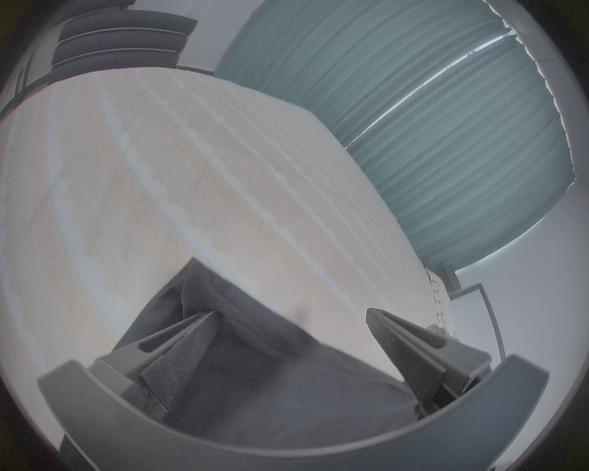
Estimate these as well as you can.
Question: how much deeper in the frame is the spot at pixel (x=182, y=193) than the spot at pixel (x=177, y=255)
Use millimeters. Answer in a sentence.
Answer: The spot at pixel (x=182, y=193) is 23 mm farther back.

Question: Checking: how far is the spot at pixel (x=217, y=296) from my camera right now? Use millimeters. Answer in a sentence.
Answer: The spot at pixel (x=217, y=296) sits about 98 mm away.

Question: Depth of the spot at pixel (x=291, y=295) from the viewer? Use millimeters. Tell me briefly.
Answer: Depth: 149 mm.

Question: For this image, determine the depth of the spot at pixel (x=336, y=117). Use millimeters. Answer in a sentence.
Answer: I'd estimate 1089 mm.

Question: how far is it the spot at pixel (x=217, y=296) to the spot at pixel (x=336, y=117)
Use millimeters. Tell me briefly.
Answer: Around 1466 mm.

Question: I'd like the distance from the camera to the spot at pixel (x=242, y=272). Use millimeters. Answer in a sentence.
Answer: The depth is 128 mm.

